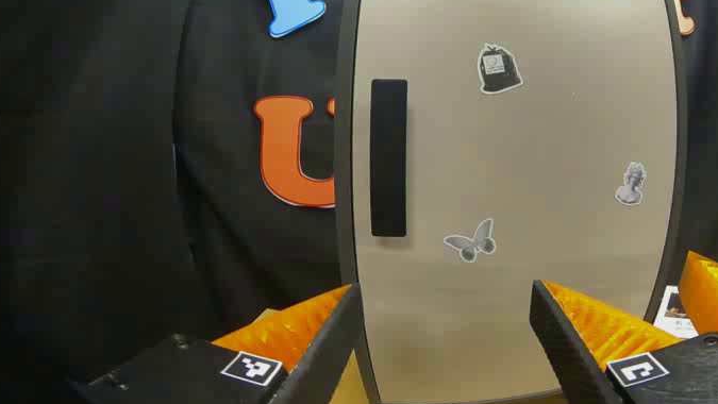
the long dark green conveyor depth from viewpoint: not in the image
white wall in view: nope
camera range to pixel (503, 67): 279 millimeters
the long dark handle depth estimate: 316 millimeters
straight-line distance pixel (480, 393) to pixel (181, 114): 1042 millimeters
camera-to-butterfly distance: 328 millimeters
